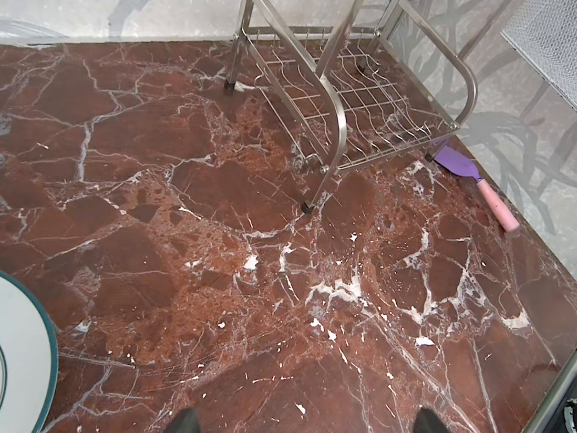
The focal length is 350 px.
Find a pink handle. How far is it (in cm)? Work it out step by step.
Position in the image: (494, 202)
Edges: (478, 181), (515, 230)
Span in pixels = √((515 − 478)² + (230 − 181)²) = 61 px
Actual span ≈ 10.6 cm
Distance = focal length × actual span / span in pixels = 350 × 10.6 / 61 = 60.8 cm
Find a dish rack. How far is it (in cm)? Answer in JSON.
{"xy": [358, 119], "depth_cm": 65.1}
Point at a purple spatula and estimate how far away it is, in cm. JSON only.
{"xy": [449, 158], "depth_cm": 68.2}
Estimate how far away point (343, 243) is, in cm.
49.0
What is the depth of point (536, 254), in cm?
65.8
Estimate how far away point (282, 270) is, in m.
0.43
